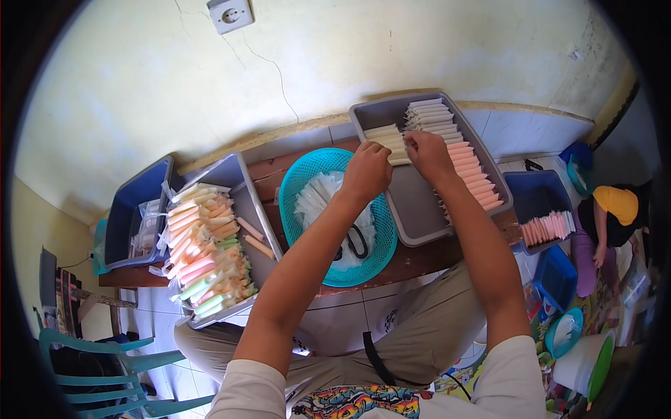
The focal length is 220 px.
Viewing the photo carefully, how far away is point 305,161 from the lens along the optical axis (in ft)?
1.633

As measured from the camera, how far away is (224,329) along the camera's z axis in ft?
1.306

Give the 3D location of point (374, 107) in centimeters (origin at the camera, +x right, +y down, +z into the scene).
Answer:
(9.4, -29.5, 51.4)

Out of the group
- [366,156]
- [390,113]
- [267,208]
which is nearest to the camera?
[366,156]

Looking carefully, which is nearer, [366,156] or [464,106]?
[366,156]

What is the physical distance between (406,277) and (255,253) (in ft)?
1.258

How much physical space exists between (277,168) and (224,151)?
0.208m

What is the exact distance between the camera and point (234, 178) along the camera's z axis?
1.908 feet

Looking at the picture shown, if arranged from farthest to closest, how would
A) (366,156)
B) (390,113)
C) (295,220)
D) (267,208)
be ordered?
(267,208) > (390,113) > (295,220) > (366,156)

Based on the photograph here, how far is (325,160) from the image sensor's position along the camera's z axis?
1.681 feet

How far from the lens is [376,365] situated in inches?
15.69

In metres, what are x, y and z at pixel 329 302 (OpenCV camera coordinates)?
(-0.034, 0.326, 0.783)

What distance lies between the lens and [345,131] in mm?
637

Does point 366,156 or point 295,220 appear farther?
point 295,220

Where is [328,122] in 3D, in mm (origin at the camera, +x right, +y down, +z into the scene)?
(-31, -284, 598)

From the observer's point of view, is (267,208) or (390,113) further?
(267,208)

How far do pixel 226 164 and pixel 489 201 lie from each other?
705 mm

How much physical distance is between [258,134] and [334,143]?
0.249 m

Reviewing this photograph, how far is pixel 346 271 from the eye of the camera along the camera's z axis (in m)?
0.457

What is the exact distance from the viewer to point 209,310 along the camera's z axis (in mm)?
370

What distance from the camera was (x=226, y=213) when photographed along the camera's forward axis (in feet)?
1.709

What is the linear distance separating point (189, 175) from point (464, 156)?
847 millimetres

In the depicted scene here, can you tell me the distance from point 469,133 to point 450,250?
313 millimetres
